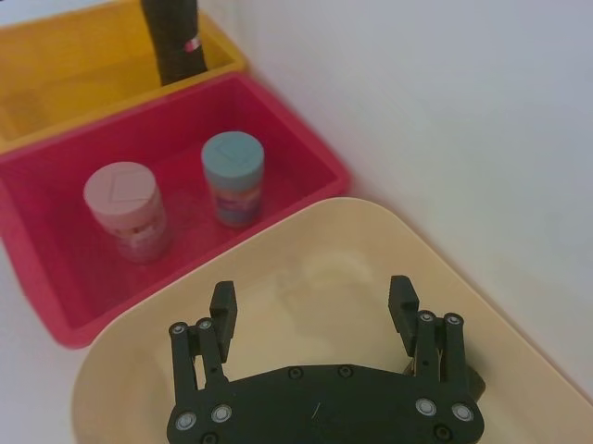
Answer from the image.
**Depth-wise, which is further back, the spot at (255,333) or the spot at (96,52)?**
I'd go with the spot at (96,52).

**the spot at (551,355) vs the spot at (441,279), which is further away**
the spot at (441,279)

**Going by depth from the camera, is the spot at (286,178) the nearer one relative to the spot at (145,247)?**
Nope

**What's the as-the-crow-flies distance from the spot at (234,213) to the spot at (145,247)?**
Roughly 78 millimetres in a straight line.

**For this image, determine the depth of the spot at (234,213).**
Roughly 320 millimetres from the viewpoint.

**Distance, the spot at (441,279) to the spot at (96,52)?**
It comes to 453 millimetres.

